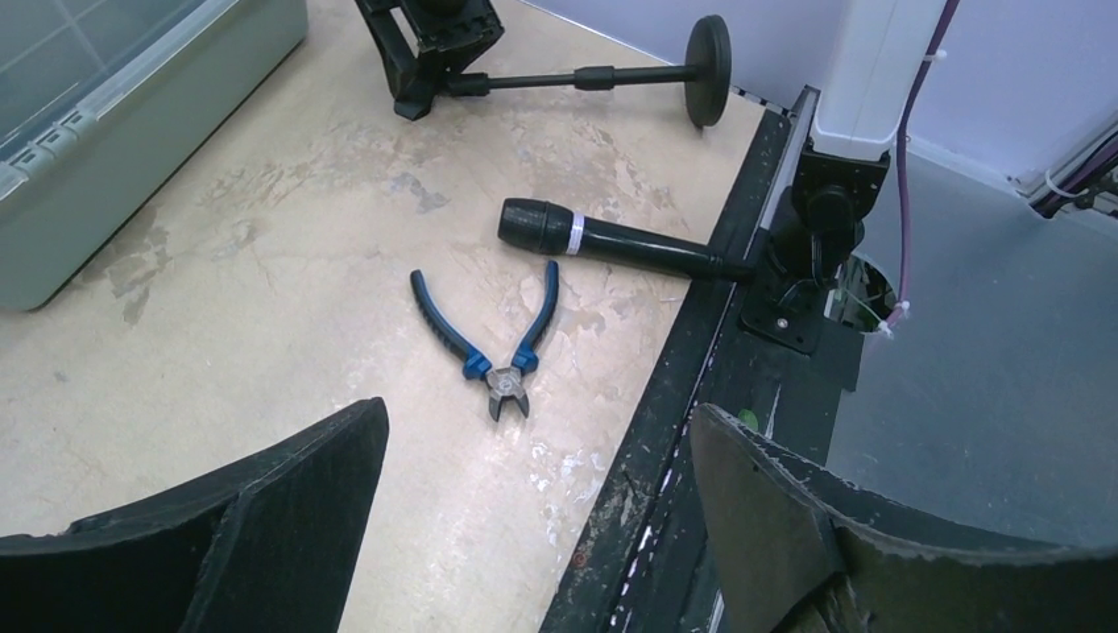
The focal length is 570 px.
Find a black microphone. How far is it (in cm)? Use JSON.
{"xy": [545, 230], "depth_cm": 48.0}
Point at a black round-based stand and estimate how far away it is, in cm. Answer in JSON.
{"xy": [704, 73], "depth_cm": 58.9}
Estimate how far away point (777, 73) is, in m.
0.706
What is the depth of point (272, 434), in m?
0.392
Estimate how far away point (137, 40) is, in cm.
40.4
